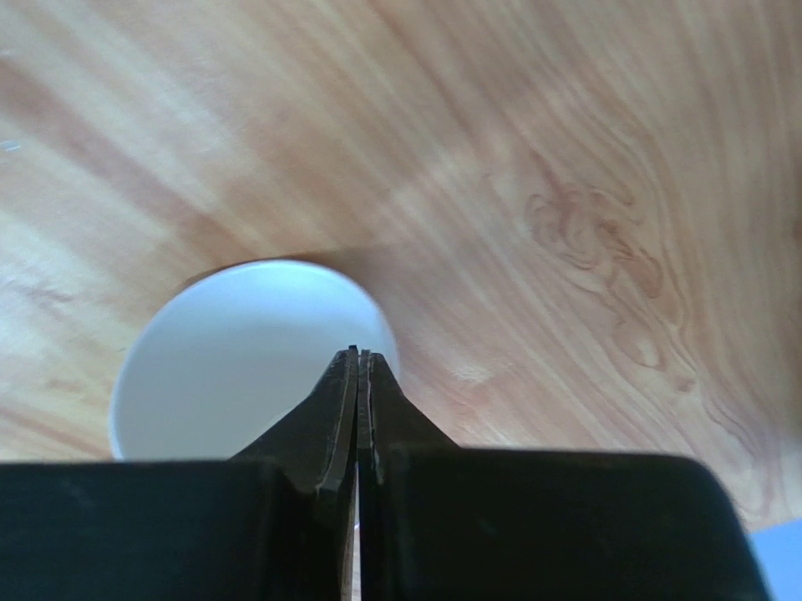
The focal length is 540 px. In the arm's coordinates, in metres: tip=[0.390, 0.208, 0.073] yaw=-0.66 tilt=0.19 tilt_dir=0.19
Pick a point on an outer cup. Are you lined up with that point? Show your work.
Outer cup: at (236, 347)
Spot straight below the gripper: (337, 246)
Gap right in the picture ≈ -0.042 m
Gap up in the picture ≈ -0.039 m
Picture right, in the arm's axes = (cos(yaw), sin(yaw)) = (cos(-0.66), sin(-0.66)) = (0.790, -0.613)
Picture up, in the arm's axes = (-sin(yaw), cos(yaw)) = (0.613, 0.790)
Move = gap right · picture right + gap up · picture up = -0.042 · (0.790, -0.613) + (-0.039) · (0.613, 0.790) = (-0.057, -0.005) m
New position = tip + move = (0.390, 0.208) + (-0.057, -0.005) = (0.333, 0.203) m
Distance to move = √((-0.057)² + (-0.005)²) = 0.057 m
Lined up (within 0.02 m)? 0.057 ≥ 0.02, so no
